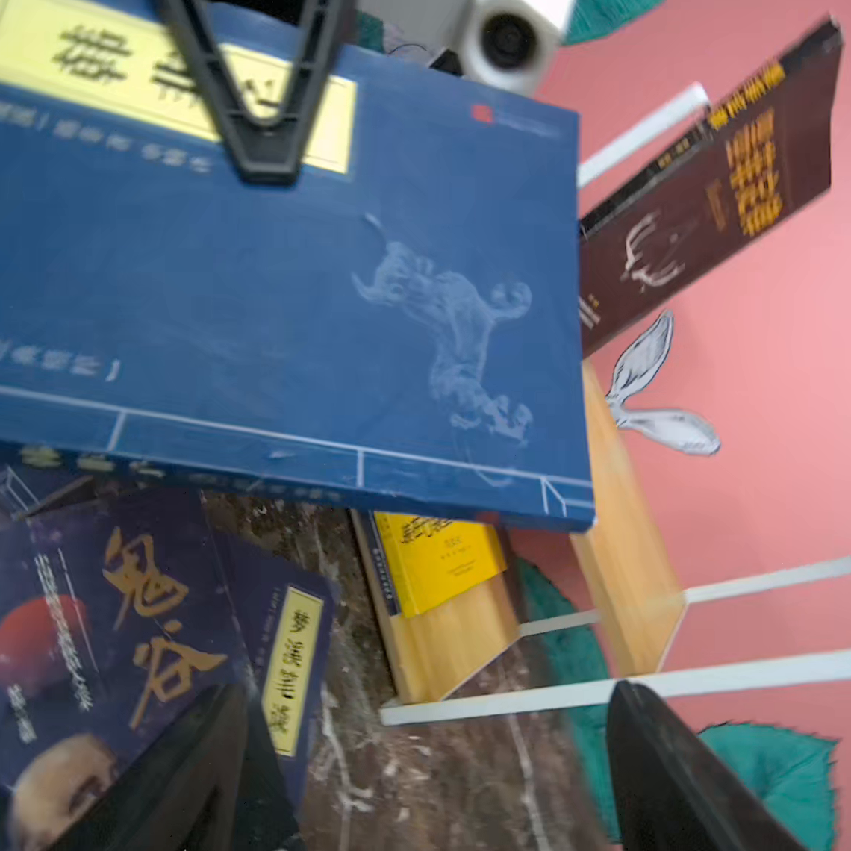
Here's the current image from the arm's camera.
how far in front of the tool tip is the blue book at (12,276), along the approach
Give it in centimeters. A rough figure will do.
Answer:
6 centimeters
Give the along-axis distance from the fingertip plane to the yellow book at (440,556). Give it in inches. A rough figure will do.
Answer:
11 inches
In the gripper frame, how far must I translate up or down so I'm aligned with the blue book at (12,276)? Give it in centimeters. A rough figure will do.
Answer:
up by 6 centimeters
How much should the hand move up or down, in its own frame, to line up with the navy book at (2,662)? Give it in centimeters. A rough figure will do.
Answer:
down by 9 centimeters
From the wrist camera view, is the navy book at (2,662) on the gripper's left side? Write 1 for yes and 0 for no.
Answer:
1
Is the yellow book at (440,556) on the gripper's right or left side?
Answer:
right
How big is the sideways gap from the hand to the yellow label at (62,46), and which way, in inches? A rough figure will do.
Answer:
left by 4 inches
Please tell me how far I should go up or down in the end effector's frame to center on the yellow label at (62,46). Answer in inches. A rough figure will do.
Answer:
up by 4 inches
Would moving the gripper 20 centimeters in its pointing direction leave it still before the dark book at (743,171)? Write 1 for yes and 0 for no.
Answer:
1
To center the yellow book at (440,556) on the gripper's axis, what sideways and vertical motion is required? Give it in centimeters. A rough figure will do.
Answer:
right by 2 centimeters and down by 20 centimeters
